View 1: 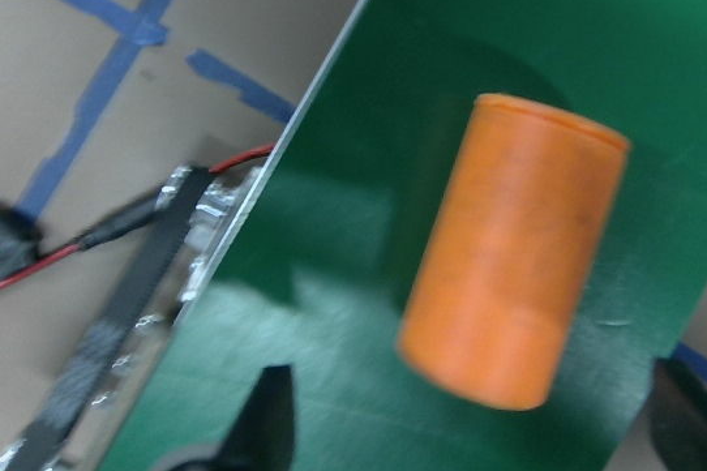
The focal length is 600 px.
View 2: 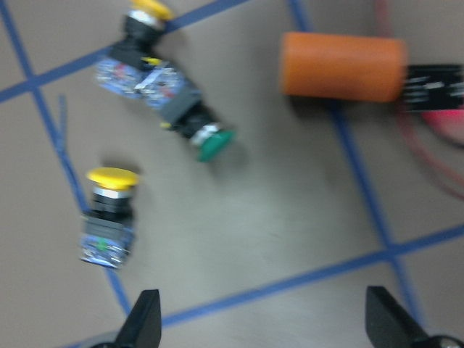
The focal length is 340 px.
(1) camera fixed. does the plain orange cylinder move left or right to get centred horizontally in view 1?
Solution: left
